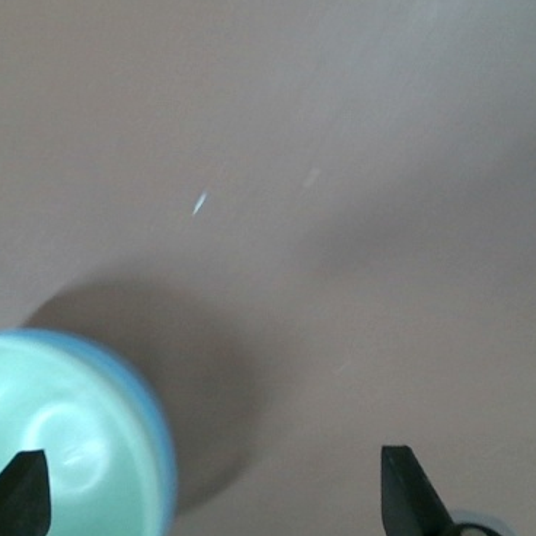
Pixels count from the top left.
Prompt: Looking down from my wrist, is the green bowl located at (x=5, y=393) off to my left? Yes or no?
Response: Yes

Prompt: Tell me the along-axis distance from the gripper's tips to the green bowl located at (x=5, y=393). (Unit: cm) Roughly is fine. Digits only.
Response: 10

